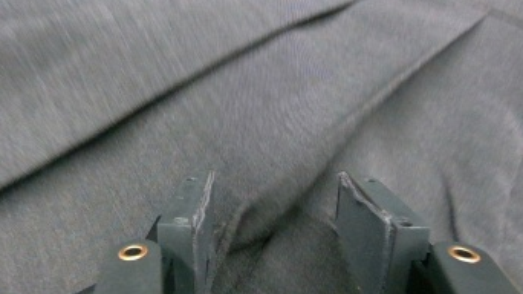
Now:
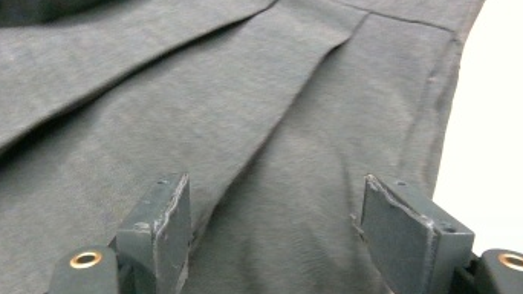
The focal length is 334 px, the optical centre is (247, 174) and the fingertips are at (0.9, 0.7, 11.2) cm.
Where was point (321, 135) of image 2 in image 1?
[422, 146]
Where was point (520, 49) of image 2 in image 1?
out of view
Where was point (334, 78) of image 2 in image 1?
[440, 84]
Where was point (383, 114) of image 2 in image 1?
[494, 133]
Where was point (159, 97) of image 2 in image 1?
[253, 81]
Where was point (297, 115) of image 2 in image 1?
[397, 119]
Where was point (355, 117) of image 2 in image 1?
[460, 133]
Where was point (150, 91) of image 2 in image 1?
[246, 74]
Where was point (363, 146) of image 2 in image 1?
[470, 167]
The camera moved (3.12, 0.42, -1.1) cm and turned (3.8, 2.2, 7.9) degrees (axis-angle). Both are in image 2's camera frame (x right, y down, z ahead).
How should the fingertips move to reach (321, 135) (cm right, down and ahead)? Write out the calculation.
In image 1: (422, 146)
Lens distortion: small
Corrected for the turn = (422, 146) rotated by (-3.8, -2.2, -7.9) degrees = (401, 146)
Shift in x = 401 − 321 = 80 px
Pixels from centre = 401 − 247 = 154 px
Depth = (focal length × move right − pixels from centre × move ahead) / shift = (334 × 3.12 − 154 × (-1.1)) / 80 = (1042.08 − (-169.4)) / 80 = 1211.48 / 80 = 15.1 cm
Right of the camera = (x − centre x) × depth / focal length = (321 − 247) × 15.1 / 334 = 3.3 cm
Down from the camera = (y − centre y) × depth / focal length = (135 − 174) × 15.1 / 334 = -1.8 cm
From the fingertips = (right, down, depth) − fingertips = (3.3, -1.8, 15.1) − (0.9, 0.7, 11.2) = (2.4, -2.5, 3.9) cm
If I closed now, would that point be between the fingertips? no
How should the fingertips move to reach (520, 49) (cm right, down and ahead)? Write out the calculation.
In image 1: out of view, so can't triangulate
Estimated depth ≈ 21.9 cm
Right of the camera ≈ 18.2 cm
Down from the camera ≈ -8.3 cm
From the fingertips = (right, down, depth) − fingertips = (18.2, -8.3, 21.9) − (0.9, 0.7, 11.2) = (17.3, -9.0, 10.7) cm
If I closed now, would that point be between the fingertips? no
